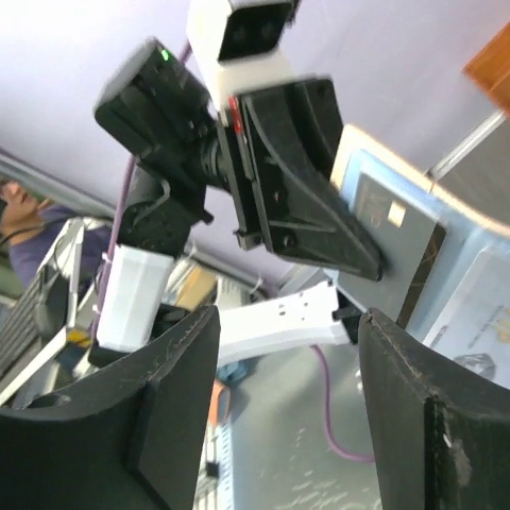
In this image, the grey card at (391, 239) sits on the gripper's right.
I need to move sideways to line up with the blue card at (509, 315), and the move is 10.6 cm right.
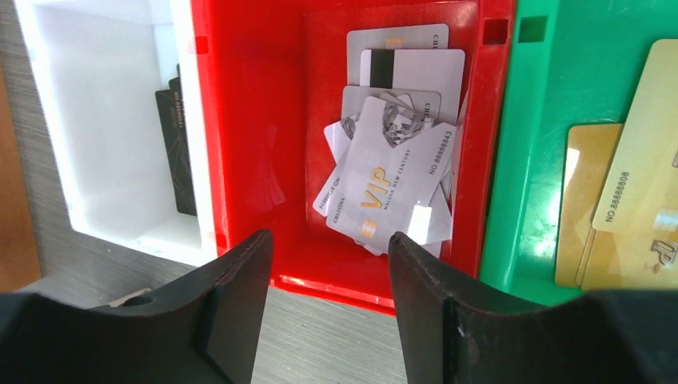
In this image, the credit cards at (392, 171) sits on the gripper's right.
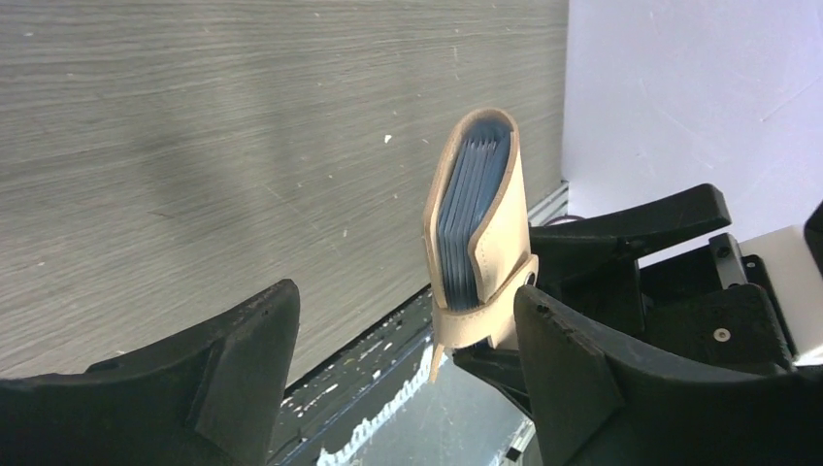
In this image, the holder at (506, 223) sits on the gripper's right.
